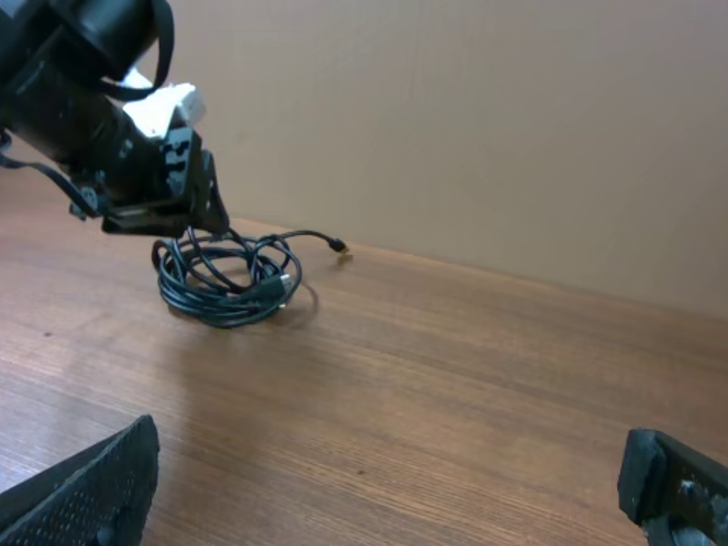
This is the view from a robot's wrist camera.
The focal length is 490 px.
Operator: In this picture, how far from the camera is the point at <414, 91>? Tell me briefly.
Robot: Approximately 58.6cm.
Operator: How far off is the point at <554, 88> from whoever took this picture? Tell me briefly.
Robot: 52.8cm, roughly.
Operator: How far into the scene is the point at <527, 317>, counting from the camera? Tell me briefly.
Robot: 52.1cm from the camera.
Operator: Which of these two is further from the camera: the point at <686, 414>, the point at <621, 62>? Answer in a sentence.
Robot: It would be the point at <621, 62>.
